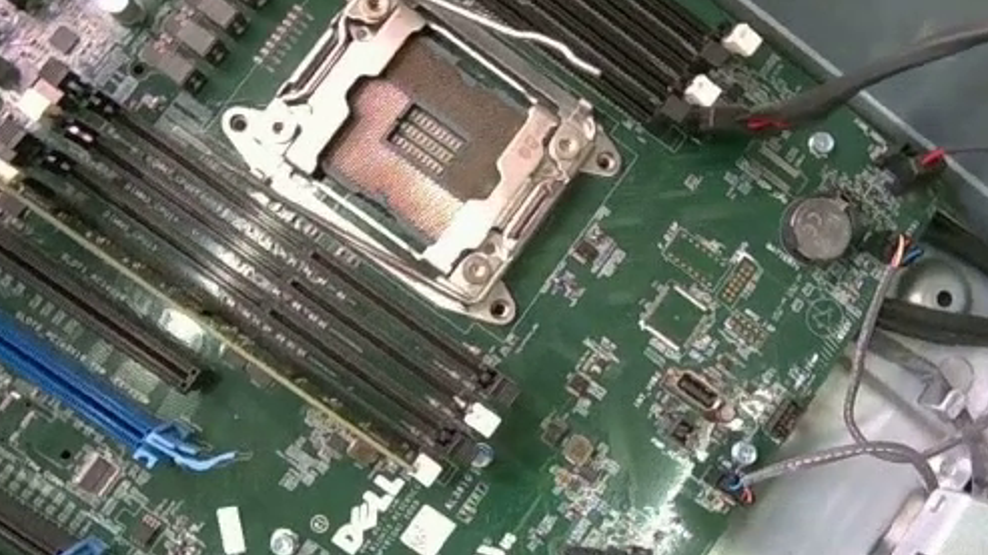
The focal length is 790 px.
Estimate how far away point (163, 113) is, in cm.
22.9
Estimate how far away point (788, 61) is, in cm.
25.2
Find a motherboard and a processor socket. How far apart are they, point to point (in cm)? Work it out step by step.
Motherboard: pixel (359, 289), depth ≈ 22.9 cm
Processor socket: pixel (413, 135), depth ≈ 23.6 cm
Difference across the image ≈ 4.9 cm
Depth difference = 23.6 − 22.9 = 0.7 cm
Total distance = √(difference across the image² + depth difference²) = √(4.9² + 0.7²) = 4.9 cm
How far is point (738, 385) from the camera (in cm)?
24.8
